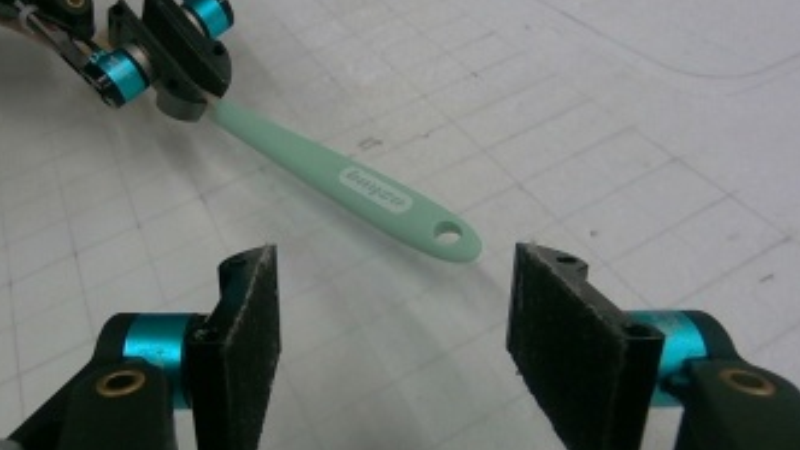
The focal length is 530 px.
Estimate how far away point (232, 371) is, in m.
0.071
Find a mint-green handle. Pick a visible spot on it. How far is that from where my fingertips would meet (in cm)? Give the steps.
Where the fingertips would meet: pixel (384, 305), depth ≈ 11.2 cm
Mint-green handle: pixel (393, 208), depth ≈ 14.3 cm
Forward = object depth - fingertip depth = 14.3 - 11.2 = 3.1 cm
Right of the fingertips ≈ 0.5 cm
Down from the fingertips ≈ -2.4 cm
Total distance = √(forward² + right² + down²) = √(3.1² + 0.5² + (-2.4)²) = 4.0 cm
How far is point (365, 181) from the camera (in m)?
0.151
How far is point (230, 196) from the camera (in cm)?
18.7
